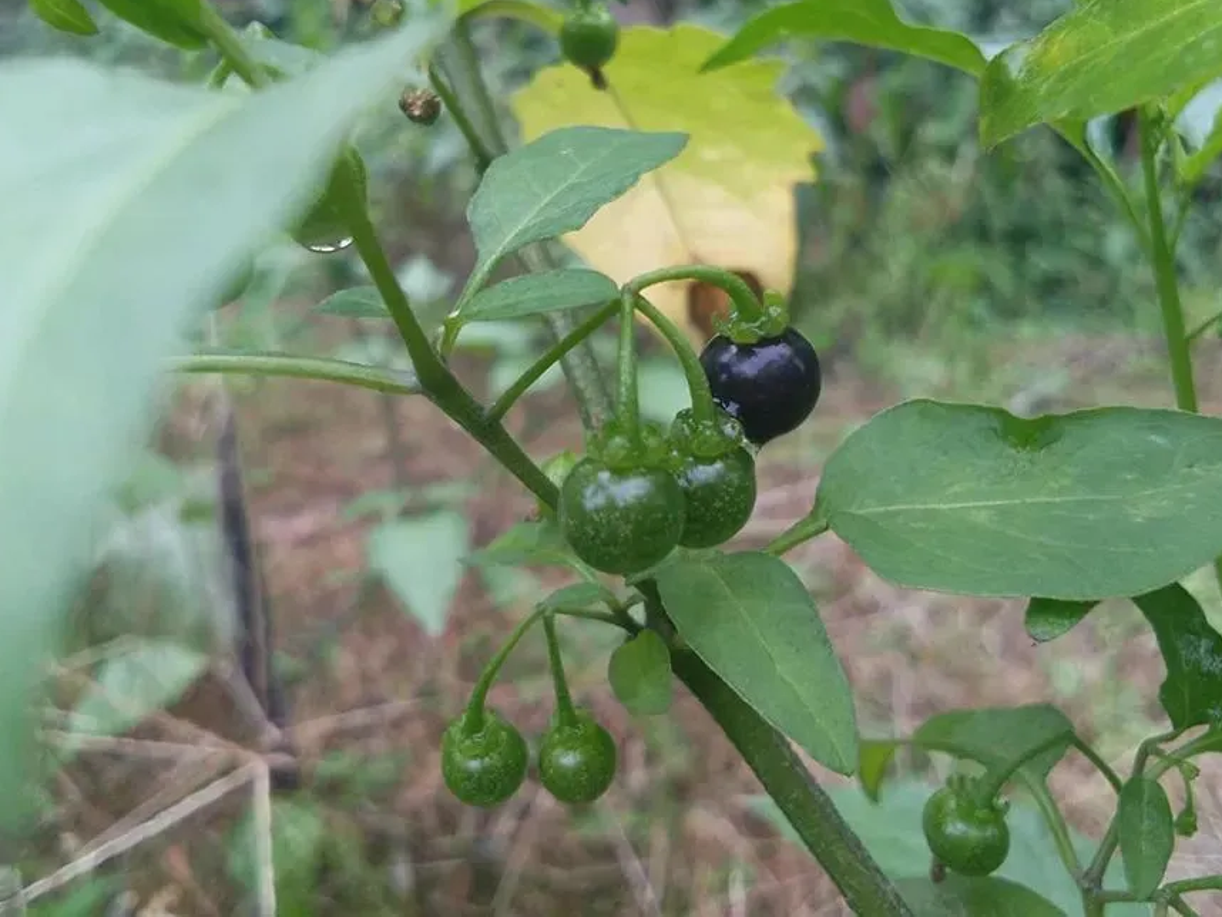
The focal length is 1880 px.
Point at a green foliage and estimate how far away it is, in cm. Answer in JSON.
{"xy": [765, 647], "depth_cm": 11.6}
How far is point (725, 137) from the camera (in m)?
0.201
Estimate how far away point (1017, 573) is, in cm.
11.9
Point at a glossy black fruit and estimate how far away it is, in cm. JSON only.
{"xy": [764, 382], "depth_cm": 13.4}
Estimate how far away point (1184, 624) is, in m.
0.137
